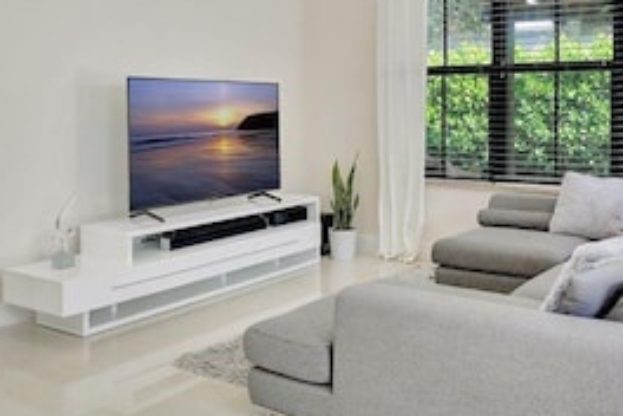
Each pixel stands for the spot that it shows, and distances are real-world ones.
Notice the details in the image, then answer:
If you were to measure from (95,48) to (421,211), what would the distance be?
8.96 ft

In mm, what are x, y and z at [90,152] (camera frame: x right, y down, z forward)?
(-1383, -368, 4609)

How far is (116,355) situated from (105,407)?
64 cm

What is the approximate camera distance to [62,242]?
4267 mm

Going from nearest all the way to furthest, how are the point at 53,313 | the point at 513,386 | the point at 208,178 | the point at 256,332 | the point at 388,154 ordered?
the point at 513,386, the point at 256,332, the point at 53,313, the point at 208,178, the point at 388,154

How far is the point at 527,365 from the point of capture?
217 cm

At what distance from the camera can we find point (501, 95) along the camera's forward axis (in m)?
5.43

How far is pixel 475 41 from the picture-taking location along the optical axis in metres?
5.53

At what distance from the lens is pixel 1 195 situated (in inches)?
164

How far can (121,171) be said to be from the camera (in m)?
4.81

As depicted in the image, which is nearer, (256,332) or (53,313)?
(256,332)

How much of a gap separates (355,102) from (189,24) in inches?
63.6

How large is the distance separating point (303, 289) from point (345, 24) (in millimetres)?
2428

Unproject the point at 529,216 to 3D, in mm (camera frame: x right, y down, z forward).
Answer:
(1458, 41, 4772)

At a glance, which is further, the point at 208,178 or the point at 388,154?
the point at 388,154

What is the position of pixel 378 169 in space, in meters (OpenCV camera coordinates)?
(0.56, -0.34, 5.93)

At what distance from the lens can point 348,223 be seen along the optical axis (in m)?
5.98

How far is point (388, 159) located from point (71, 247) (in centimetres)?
250

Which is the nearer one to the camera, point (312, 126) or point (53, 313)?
point (53, 313)

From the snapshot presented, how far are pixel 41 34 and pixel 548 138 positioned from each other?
3537 mm

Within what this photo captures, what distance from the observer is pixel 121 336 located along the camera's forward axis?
400 cm

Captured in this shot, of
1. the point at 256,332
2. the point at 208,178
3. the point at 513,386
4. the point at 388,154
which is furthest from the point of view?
the point at 388,154

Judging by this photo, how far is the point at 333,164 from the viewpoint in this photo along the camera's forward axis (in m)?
6.24
